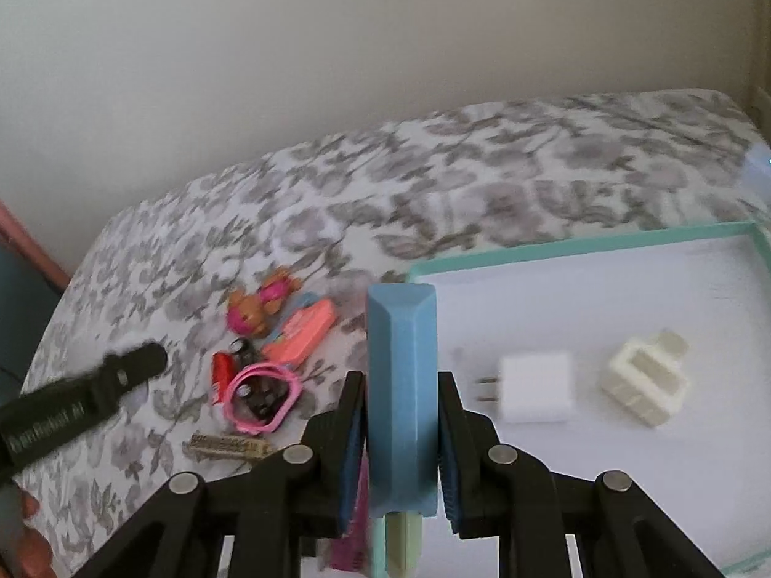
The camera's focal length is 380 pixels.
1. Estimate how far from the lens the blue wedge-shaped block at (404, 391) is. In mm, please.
92 millimetres
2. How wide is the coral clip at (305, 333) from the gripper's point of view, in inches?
1.3 inches
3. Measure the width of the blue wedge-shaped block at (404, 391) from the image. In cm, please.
1.8 centimetres
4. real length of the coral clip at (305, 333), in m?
0.068 metres
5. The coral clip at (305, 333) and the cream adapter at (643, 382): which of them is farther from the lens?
The coral clip
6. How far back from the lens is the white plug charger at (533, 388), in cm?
19.9 centimetres
